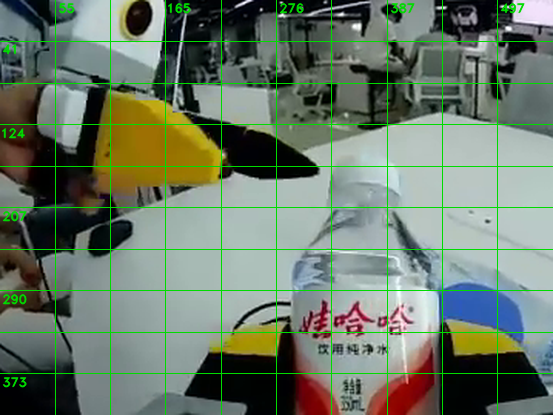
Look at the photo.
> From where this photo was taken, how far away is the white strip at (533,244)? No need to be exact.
0.35m.
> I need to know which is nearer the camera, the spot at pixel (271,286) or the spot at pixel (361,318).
The spot at pixel (361,318).
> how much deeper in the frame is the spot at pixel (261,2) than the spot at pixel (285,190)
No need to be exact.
4.67m.
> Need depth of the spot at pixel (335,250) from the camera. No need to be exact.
0.11m.
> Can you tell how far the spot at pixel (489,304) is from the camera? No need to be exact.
0.28m.
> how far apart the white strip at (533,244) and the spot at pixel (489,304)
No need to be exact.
0.17m.
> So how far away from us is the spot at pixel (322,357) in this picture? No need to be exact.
0.09m.
